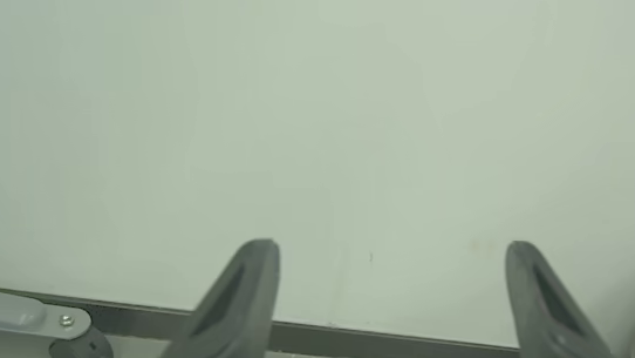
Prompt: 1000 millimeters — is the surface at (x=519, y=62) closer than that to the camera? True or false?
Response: True.

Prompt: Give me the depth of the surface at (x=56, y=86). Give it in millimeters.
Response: 571 millimeters.

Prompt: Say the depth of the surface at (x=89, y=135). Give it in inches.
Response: 23.4 inches.

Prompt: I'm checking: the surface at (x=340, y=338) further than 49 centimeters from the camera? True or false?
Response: True.

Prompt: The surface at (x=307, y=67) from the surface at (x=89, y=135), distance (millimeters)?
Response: 226 millimeters.

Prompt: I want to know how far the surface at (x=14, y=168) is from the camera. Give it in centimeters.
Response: 61.2 centimeters.

